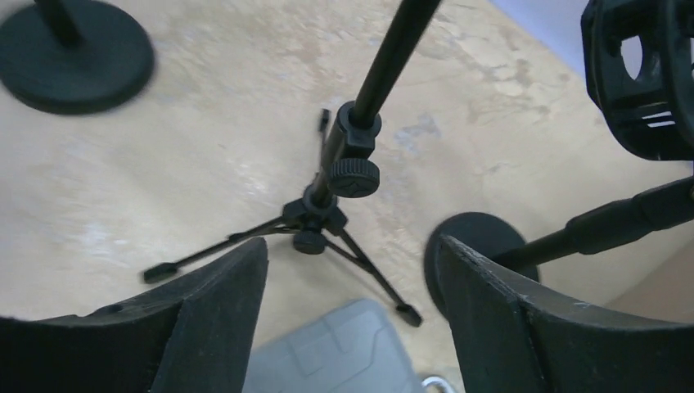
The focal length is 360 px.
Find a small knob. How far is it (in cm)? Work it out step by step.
Location: (355, 173)
Edges: (328, 178), (379, 178)
Span in pixels = 379 - 328 = 51 px
Real span ≈ 2.1 cm
Depth = focal length × real span / span in pixels = 360 × 2.1 / 51 = 14.8 cm
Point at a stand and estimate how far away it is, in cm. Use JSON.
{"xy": [75, 45], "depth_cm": 27.1}
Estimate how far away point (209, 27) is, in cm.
33.5
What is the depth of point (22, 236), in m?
0.231
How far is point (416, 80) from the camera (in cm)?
38.4
